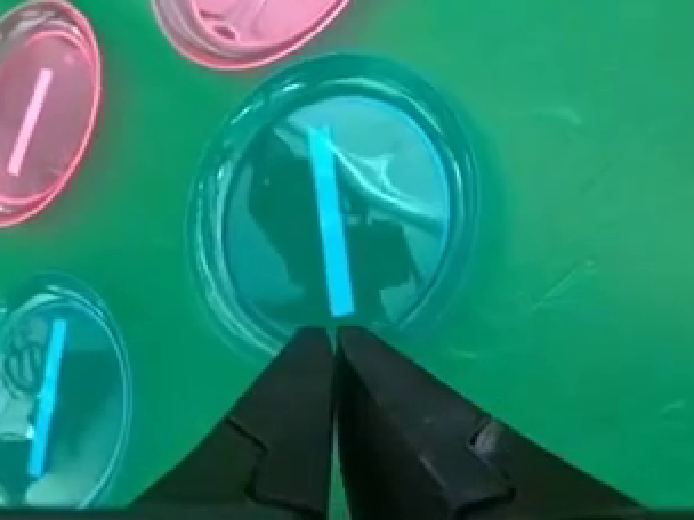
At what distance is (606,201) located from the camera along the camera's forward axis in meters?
0.299

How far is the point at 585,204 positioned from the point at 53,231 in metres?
0.315

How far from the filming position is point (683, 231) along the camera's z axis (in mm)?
285

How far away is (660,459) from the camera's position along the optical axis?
0.278 metres

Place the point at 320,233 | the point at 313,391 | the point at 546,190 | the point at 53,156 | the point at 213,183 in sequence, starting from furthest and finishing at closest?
the point at 53,156 > the point at 213,183 > the point at 320,233 > the point at 546,190 > the point at 313,391

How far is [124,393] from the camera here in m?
0.401

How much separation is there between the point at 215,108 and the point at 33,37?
0.585ft

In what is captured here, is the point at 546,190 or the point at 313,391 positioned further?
the point at 546,190

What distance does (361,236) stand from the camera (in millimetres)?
347

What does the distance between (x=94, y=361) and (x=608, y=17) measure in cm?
31.5

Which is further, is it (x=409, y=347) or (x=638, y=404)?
(x=409, y=347)

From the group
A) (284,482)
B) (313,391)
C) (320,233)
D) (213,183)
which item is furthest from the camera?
(213,183)

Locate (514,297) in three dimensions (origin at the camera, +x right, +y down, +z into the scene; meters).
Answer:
(0.066, 0.015, 0.310)

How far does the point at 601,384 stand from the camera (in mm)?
291

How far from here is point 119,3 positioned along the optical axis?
45.2 centimetres

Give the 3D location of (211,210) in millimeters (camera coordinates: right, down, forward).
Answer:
(-74, -26, 391)

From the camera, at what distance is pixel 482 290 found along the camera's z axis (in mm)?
317

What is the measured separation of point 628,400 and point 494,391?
0.162ft

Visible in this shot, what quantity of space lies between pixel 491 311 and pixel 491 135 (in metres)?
0.075

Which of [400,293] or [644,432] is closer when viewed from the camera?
[644,432]

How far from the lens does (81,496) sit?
0.405m

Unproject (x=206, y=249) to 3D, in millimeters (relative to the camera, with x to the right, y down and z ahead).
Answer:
(-76, -6, 388)

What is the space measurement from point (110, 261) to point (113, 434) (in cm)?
9.9
